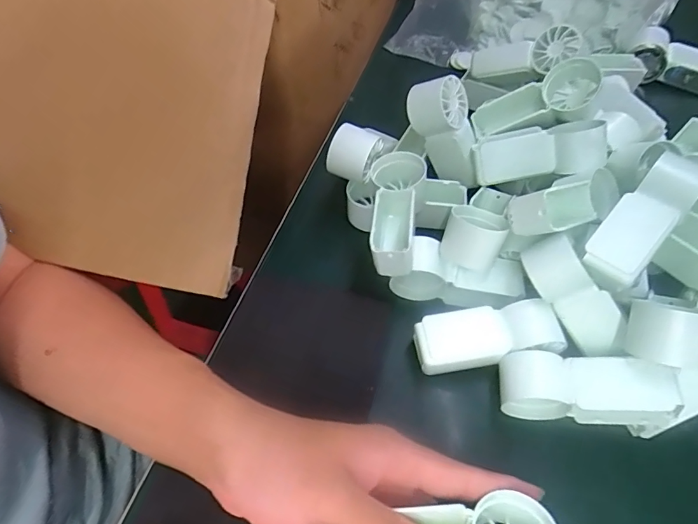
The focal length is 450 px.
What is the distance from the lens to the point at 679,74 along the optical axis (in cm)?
47.1

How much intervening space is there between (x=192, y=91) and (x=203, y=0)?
5.7cm

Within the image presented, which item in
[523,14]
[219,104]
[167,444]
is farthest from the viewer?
[523,14]

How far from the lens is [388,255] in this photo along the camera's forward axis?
0.960 feet

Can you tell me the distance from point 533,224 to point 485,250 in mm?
34

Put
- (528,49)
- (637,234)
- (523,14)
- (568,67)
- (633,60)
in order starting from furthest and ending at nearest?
(523,14)
(633,60)
(528,49)
(568,67)
(637,234)

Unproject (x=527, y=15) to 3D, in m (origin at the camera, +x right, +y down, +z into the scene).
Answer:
(0.199, -0.275, 0.506)

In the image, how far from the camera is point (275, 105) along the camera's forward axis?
390 millimetres

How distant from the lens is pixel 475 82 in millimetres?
434

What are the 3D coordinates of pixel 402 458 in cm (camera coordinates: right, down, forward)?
(2.7, 9.8, 22.5)

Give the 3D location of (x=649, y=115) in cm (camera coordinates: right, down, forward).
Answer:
(23.5, -11.5, 35.6)

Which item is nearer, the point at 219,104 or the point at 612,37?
the point at 219,104

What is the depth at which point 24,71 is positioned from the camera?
334 mm

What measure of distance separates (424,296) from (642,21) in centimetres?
42.7

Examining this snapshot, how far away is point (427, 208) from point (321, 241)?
0.292ft

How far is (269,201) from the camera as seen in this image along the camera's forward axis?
0.451m

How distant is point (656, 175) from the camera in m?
0.279

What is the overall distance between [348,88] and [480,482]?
376 millimetres

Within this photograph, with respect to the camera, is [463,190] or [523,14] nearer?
[463,190]

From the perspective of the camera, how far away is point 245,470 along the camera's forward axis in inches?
8.36

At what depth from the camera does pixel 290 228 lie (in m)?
0.373

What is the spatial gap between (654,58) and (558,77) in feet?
0.641
